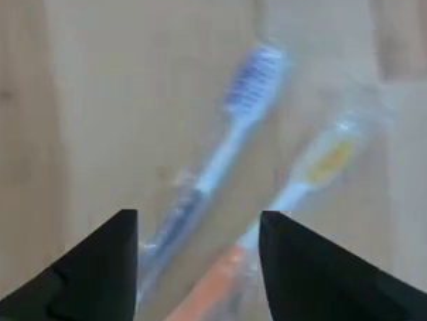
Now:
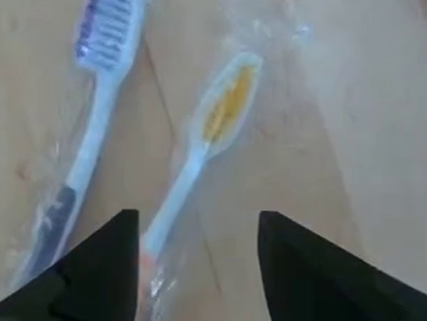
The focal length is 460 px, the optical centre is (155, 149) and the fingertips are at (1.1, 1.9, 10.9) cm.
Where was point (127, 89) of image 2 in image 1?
[256, 132]
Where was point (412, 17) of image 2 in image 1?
out of view
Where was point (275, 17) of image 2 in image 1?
[372, 99]
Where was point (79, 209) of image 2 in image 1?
[204, 208]
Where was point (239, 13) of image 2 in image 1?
[347, 92]
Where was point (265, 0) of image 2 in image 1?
[366, 85]
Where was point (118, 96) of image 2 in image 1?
[247, 135]
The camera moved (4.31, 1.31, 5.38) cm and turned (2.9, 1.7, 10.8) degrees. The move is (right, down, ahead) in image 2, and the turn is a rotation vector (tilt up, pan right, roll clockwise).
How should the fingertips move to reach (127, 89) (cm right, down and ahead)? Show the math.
Same point in image 1: (256, 132)
Lens distortion: small
With the camera's turn undone = (256, 132) rotated by (-2.9, -1.7, -10.8) degrees = (239, 138)
Shift in x = 239 − 127 = 112 px
Pixels from centre = 239 − 155 = 84 px
Depth = (focal length × move right − pixels from centre × move ahead) / shift = (460 × 4.31 − 84 × 5.38) / 112 = (1982.6 − 451.92) / 112 = 1530.68 / 112 = 13.7 cm
Right of the camera = (x − centre x) × depth / focal length = (127 − 155) × 13.7 / 460 = -0.8 cm
Down from the camera = (y − centre y) × depth / focal length = (89 − 149) × 13.7 / 460 = -1.8 cm
From the fingertips = (right, down, depth) − fingertips = (-0.8, -1.8, 13.7) − (1.1, 1.9, 10.9) = (-1.9, -3.7, 2.8) cm
Between the fingers? no
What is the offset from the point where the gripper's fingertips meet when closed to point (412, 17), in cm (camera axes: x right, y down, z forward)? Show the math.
Same point in image 1: out of view, so can't triangulate
Depth ≈ 13.5 cm
Right of the camera = (x − centre x) × depth / focal length = (412 − 155) × 13.5 / 460 = 7.5 cm
Down from the camera = (y − centre y) × depth / focal length = (17 − 149) × 13.5 / 460 = -3.9 cm
From the fingertips = (right, down, depth) − fingertips = (7.5, -3.9, 13.5) − (1.1, 1.9, 10.9) = (6.4, -5.8, 2.6) cm
Between the fingers? no
